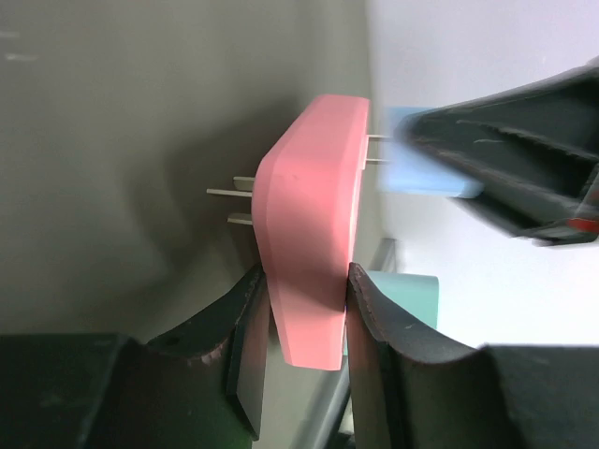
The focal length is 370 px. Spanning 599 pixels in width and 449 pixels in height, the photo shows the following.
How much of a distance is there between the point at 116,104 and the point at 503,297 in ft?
1.77

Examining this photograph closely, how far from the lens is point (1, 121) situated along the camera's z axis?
0.267ft

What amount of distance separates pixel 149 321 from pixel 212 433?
2.55 inches

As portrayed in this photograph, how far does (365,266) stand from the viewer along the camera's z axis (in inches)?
15.40

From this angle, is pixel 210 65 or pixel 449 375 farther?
pixel 210 65

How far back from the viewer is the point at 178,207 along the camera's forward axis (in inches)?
5.24

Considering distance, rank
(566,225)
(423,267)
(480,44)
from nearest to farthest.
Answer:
(566,225) < (480,44) < (423,267)

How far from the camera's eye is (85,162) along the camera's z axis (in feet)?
0.33

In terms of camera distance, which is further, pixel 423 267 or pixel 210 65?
pixel 423 267

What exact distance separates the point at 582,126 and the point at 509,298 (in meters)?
0.41

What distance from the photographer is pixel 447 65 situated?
0.40m

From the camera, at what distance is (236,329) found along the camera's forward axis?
8.4cm

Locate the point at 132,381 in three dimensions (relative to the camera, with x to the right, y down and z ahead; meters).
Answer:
(-0.020, 0.018, 0.041)

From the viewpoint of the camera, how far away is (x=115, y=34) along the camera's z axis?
105 millimetres

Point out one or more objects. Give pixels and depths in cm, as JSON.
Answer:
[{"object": "light blue plug", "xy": [421, 166], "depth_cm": 17.1}, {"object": "teal plug", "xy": [407, 297], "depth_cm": 16.9}, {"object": "pink triangular socket block", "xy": [314, 224], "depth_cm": 11.5}]

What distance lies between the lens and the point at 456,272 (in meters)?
0.52

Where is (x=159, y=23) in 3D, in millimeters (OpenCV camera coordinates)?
(-48, -67, 120)

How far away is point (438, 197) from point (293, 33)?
332mm
